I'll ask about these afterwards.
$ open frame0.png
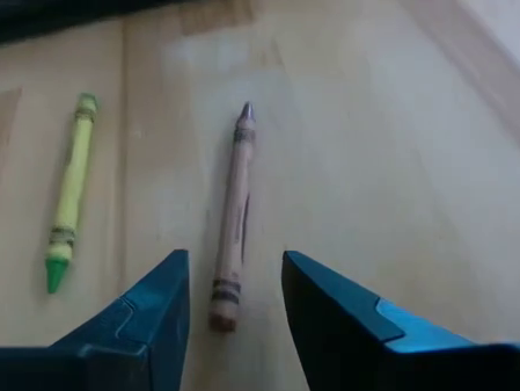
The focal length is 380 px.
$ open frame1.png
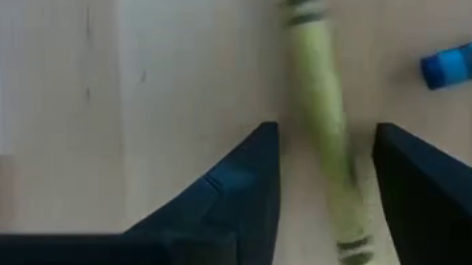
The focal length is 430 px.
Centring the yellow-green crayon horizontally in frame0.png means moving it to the right.
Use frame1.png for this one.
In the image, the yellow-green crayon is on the right.
